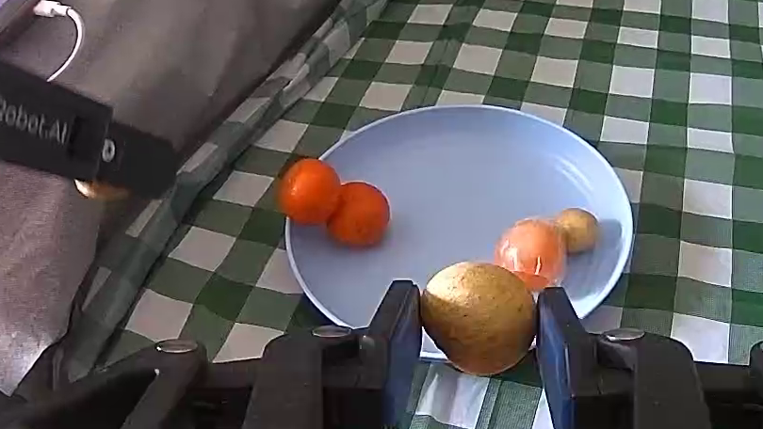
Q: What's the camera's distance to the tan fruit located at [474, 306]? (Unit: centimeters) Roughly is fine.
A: approximately 13 centimeters
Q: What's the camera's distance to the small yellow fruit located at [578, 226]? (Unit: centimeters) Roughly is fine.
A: approximately 39 centimeters
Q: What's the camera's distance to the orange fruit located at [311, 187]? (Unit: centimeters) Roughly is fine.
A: approximately 38 centimeters
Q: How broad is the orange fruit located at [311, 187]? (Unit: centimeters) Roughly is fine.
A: approximately 4 centimeters
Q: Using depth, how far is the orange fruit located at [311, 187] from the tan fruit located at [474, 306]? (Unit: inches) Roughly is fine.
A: approximately 11 inches
